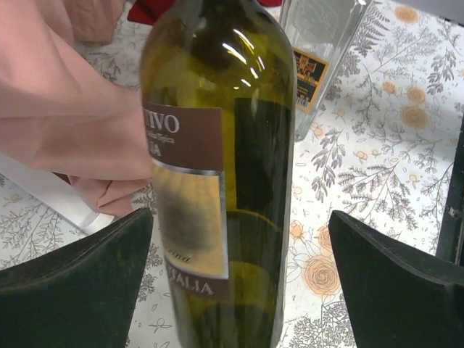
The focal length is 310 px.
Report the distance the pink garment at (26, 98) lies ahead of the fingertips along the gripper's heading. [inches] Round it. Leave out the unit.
2
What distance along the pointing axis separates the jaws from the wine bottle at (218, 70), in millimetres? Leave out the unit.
33
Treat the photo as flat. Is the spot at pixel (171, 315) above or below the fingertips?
below
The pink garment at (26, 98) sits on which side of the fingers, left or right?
left
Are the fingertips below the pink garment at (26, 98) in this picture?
yes
